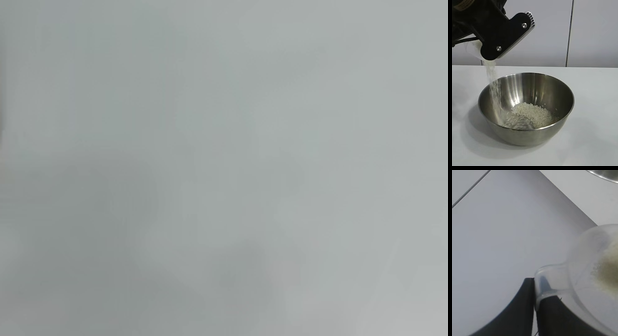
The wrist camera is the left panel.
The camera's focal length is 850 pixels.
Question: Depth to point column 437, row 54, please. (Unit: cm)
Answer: About 48 centimeters.

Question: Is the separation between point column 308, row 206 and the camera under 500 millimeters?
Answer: Yes.

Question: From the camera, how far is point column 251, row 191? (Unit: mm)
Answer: About 426 millimeters.

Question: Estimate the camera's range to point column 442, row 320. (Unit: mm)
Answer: About 363 millimeters.

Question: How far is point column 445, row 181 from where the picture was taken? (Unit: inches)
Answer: About 16 inches.

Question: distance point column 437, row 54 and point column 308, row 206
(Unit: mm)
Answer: About 132 millimeters.

